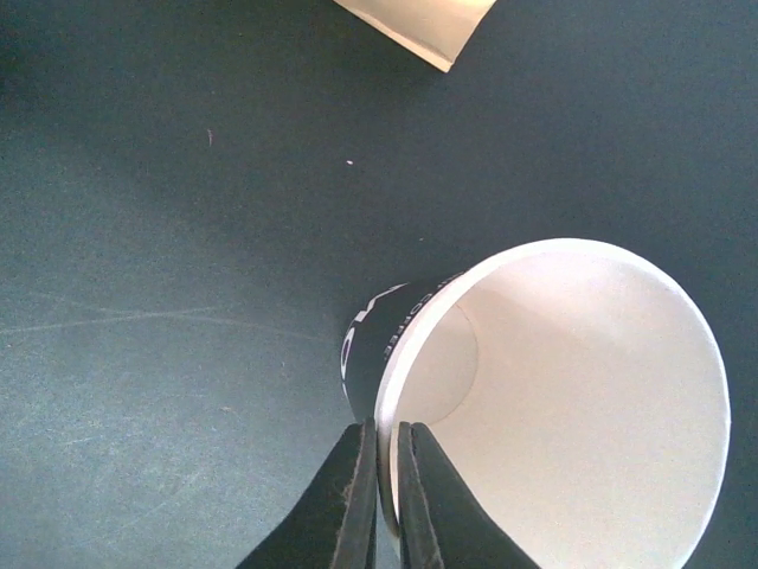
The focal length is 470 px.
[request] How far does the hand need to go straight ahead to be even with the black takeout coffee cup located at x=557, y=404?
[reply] 4.1 centimeters.
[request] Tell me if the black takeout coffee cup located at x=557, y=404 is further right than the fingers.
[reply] Yep.
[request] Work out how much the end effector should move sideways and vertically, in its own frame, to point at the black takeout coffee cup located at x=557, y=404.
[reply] 5.3 centimeters right / 2.3 centimeters down.
